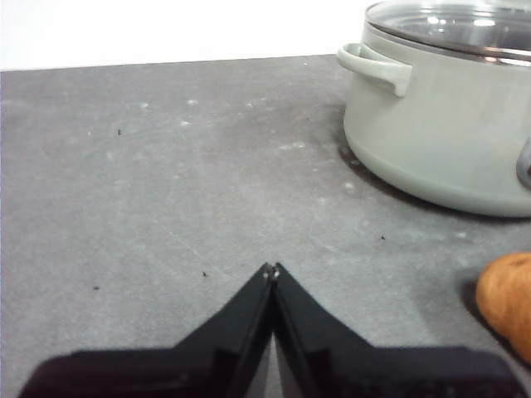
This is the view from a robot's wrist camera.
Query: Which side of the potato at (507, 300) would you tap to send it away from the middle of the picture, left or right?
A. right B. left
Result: B.
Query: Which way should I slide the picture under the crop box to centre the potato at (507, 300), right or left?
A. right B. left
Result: B.
